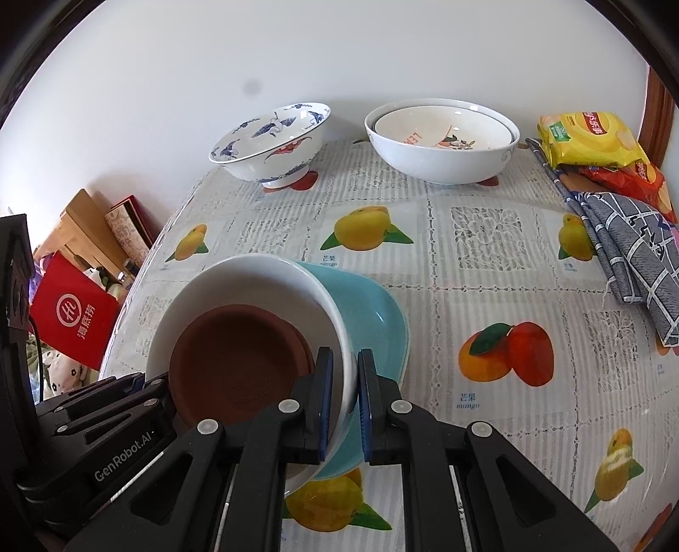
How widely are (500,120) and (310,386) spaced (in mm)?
381

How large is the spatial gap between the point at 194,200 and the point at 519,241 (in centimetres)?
49.0

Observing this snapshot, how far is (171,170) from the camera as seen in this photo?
1.518ft

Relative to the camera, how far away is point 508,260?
209 mm

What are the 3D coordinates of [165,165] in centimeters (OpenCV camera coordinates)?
(-41.6, -28.9, 45.2)

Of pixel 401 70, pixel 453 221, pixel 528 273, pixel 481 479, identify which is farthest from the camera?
pixel 401 70

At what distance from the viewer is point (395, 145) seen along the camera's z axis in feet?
0.761

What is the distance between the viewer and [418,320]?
0.198 m

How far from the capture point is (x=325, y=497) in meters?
0.138

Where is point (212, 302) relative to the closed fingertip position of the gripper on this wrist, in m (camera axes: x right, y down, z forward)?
(-0.080, -0.029, 0.012)

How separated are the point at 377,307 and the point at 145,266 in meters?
0.374

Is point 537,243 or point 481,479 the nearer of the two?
point 481,479

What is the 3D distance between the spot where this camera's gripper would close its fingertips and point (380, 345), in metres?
0.032

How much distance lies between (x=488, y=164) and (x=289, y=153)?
221 mm

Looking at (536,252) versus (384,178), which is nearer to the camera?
(536,252)

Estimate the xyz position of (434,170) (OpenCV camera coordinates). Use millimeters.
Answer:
(93, -123, 240)

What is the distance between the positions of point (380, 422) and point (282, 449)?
0.030 metres

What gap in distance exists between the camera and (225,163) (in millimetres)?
264

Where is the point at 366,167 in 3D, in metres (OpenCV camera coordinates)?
(0.030, -0.166, 0.329)

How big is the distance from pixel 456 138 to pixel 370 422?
0.388m

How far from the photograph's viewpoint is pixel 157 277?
30.0 centimetres

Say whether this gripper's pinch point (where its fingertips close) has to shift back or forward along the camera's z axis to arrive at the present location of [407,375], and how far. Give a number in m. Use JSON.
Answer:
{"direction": "forward", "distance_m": 0.048}

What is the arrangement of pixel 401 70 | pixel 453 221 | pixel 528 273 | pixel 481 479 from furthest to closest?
pixel 401 70 > pixel 453 221 > pixel 528 273 > pixel 481 479

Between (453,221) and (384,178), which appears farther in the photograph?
(384,178)

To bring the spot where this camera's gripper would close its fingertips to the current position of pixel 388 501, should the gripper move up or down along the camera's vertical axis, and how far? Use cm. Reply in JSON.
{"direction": "down", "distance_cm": 10.3}

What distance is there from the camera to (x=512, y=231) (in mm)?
224

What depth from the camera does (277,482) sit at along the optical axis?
1.93 inches
